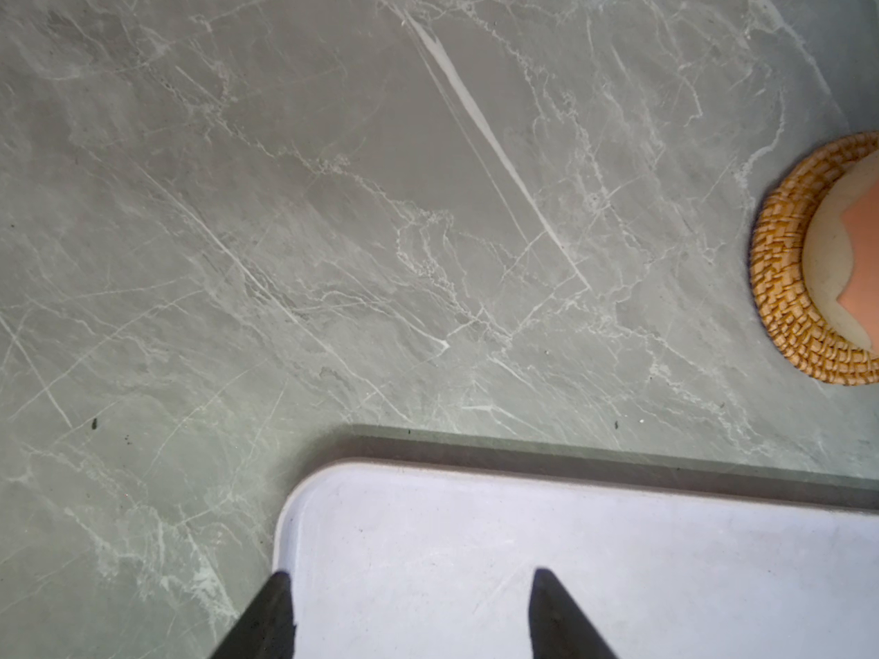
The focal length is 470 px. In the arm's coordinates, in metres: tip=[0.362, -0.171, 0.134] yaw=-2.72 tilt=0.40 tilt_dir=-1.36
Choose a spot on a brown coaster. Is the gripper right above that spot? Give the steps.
Brown coaster: pixel (805, 338)
Where the gripper would land: (393, 429)
Offset right in the picture ≈ 0.190 m
Offset up in the picture ≈ 0.038 m
Picture right, in the arm's axes = (cos(yaw), sin(yaw)) = (cos(-2.72), sin(-2.72)) = (-0.912, -0.409)
Picture up, in the arm's axes = (-sin(yaw), cos(yaw)) = (0.409, -0.912)
Move = offset right * picture right + offset up * picture up = 0.190 * (-0.912, -0.409) + 0.038 * (0.409, -0.912) = (-0.158, -0.112) m
Goal = tip + move = (0.362, -0.171) + (-0.158, -0.112) = (0.204, -0.283) m
Length of the move = sqrt((-0.158)^2 + (-0.112)^2) = 0.194 m
Lined up (within 0.02 m)? 0.194 >= 0.02, so no
